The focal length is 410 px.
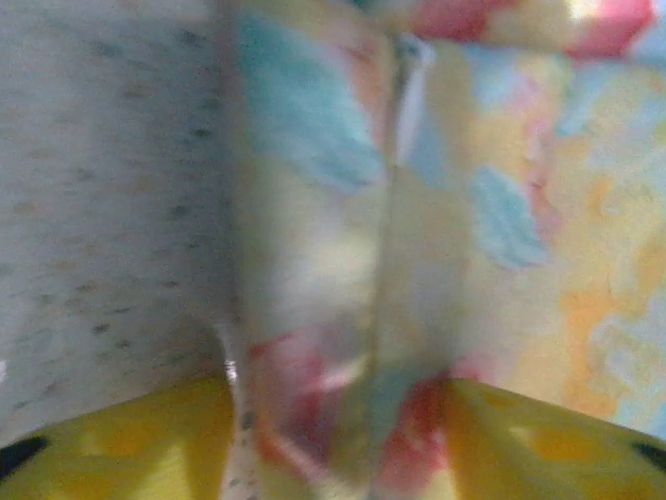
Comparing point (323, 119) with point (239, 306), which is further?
point (239, 306)

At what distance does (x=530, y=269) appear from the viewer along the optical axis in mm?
103

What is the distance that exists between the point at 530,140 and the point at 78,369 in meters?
0.107

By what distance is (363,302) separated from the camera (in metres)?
0.082

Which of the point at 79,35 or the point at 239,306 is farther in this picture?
the point at 239,306

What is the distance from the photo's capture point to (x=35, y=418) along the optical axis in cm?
8.3

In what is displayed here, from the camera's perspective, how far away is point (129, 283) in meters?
0.080

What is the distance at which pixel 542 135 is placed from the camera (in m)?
0.092

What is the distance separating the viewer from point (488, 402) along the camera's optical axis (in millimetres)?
77

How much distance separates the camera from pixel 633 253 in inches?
4.69

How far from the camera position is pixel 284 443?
83 millimetres

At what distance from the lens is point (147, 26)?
0.220ft

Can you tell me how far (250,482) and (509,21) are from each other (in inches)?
4.90

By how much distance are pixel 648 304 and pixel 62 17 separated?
0.165 m

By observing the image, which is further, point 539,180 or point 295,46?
point 539,180

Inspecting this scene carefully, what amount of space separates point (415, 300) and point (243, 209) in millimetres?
43

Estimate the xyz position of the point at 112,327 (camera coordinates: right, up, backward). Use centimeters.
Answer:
(-4.4, -1.6, -8.2)

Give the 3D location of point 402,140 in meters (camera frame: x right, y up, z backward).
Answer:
(0.013, 0.021, -0.080)

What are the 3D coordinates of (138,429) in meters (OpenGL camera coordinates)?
(-0.034, -0.031, -0.072)

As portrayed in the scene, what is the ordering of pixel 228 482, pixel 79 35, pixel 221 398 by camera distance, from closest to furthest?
1. pixel 79 35
2. pixel 221 398
3. pixel 228 482

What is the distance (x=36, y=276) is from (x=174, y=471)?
4.3 cm

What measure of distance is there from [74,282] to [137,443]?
3.2 cm

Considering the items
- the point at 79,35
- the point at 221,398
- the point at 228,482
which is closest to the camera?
the point at 79,35
